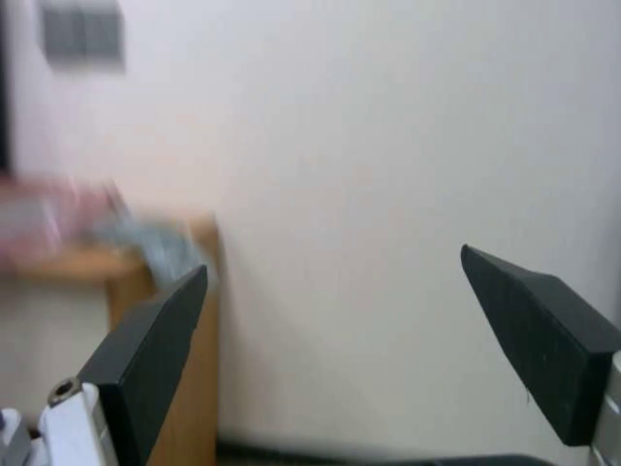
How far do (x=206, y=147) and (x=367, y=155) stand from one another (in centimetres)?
34.6

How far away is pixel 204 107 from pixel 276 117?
0.512 feet

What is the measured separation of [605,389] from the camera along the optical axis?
7.1 centimetres

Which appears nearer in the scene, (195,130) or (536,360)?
(536,360)

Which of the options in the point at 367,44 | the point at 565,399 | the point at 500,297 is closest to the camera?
the point at 565,399

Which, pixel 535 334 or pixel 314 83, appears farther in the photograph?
pixel 314 83

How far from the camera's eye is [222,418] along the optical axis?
75.9 cm

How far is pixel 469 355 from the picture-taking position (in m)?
0.696

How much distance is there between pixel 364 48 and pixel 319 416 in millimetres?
618

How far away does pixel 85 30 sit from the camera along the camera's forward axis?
666 millimetres

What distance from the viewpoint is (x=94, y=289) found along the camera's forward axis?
0.373 meters

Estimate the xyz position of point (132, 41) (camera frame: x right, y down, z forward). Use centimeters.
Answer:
(-38.1, -31.1, 66.5)

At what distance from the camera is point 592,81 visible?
60.9cm

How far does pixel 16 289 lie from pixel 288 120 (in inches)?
18.88

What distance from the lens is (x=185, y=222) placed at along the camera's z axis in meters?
0.684

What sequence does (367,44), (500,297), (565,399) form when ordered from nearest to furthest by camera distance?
(565,399) → (500,297) → (367,44)

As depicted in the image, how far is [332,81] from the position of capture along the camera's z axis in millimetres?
647

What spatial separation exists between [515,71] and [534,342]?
68.6 cm

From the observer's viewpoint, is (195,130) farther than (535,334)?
Yes

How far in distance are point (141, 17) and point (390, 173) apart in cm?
57.8

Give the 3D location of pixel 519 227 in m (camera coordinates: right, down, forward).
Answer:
(0.435, -0.013, 0.654)

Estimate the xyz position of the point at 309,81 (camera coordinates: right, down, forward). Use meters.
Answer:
(-0.003, -0.239, 0.650)

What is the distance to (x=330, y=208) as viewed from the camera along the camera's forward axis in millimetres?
678
